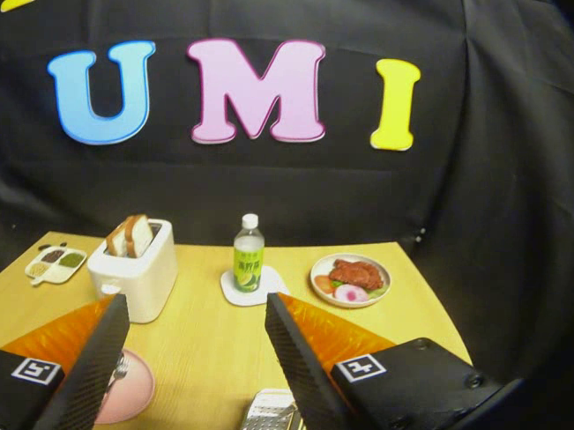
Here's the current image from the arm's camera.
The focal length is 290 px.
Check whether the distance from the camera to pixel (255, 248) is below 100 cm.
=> yes
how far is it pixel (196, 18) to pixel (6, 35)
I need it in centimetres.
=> approximately 65.9 cm
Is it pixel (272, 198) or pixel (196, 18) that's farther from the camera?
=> pixel (272, 198)
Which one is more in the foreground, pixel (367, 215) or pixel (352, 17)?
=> pixel (352, 17)
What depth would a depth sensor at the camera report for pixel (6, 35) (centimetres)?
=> approximately 39.2 cm
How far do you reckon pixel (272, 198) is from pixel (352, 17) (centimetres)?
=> approximately 64.5 cm
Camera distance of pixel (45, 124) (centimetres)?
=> approximately 58.6 cm
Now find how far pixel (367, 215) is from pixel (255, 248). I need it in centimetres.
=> approximately 46.8 cm
